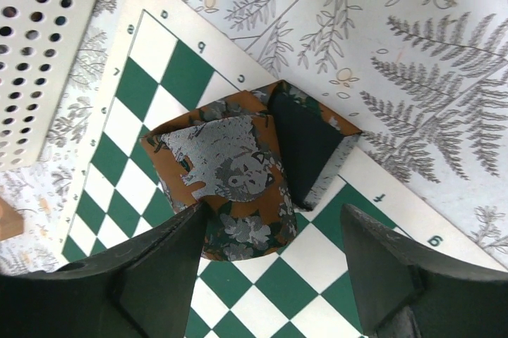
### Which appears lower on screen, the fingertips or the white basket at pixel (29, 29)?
the fingertips

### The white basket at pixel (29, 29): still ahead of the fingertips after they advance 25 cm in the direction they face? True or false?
false

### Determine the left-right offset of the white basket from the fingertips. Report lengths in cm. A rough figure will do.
left by 17 cm

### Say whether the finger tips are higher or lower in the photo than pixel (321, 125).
lower

